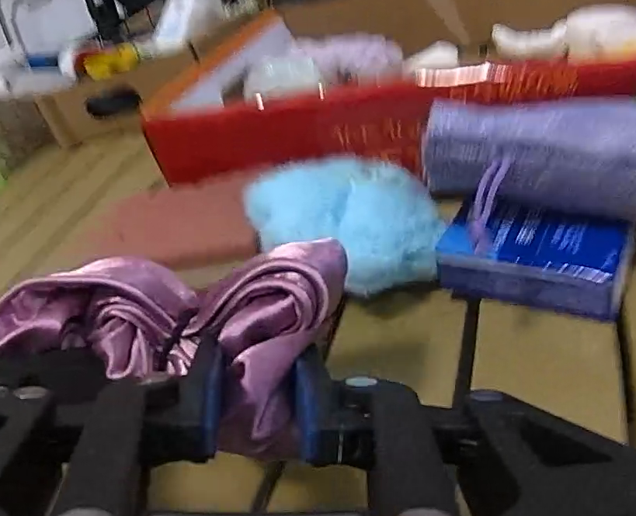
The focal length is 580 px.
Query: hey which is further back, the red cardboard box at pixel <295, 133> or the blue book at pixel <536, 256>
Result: Farther: the red cardboard box
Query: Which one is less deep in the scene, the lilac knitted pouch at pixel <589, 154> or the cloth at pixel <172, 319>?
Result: The cloth is closest.
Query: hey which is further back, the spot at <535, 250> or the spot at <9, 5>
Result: It would be the spot at <9, 5>.
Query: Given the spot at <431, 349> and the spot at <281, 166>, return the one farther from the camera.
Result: My answer is the spot at <281, 166>.
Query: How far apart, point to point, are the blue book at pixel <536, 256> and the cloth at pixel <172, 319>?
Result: Roughly 5.1 inches.
